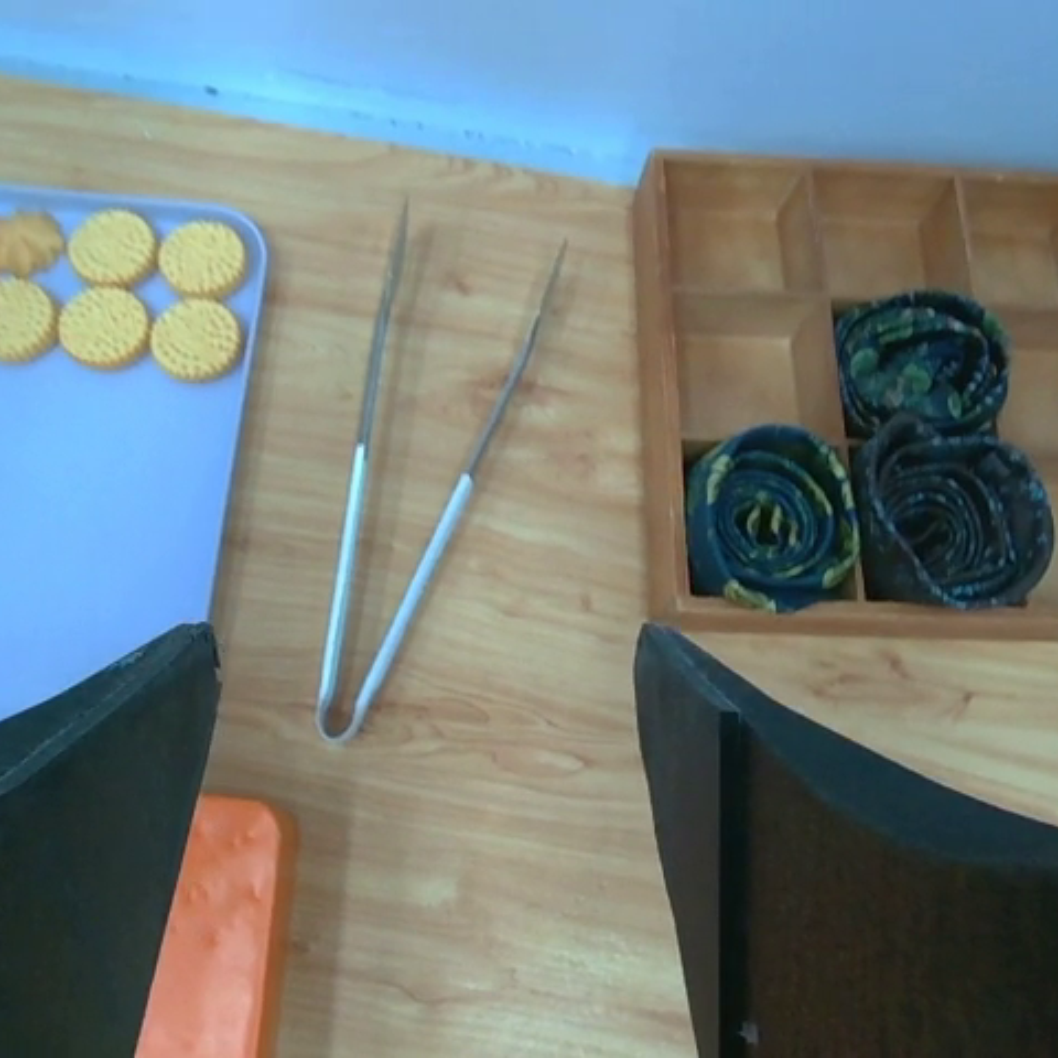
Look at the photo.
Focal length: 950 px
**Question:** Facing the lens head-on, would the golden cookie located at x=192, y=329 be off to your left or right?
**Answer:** Right.

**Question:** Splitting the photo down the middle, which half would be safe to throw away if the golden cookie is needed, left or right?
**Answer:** Right.

